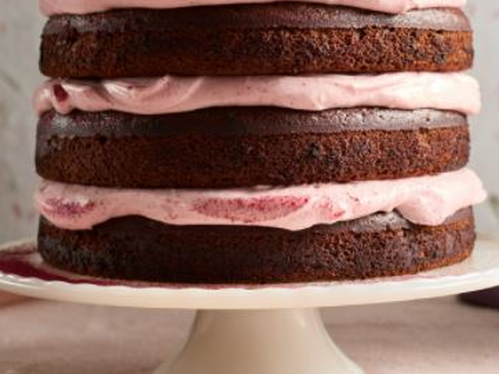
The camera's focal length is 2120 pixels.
[request] Where along the depth axis is the pink frosting layer located at 262,94, counting from the camera?
a) 225.0cm
b) 486.1cm
c) 48.2cm
d) 104.1cm
[reply] d
[request] How far into the scene is the white cake stand, counting from the camera?
a) 58.8cm
b) 31.8cm
c) 17.2cm
d) 109.0cm
[reply] d
[request] Determine the length of the chocolate cake layer located at 258,250.
a) 86.2cm
b) 43.1cm
c) 21.5cm
[reply] c
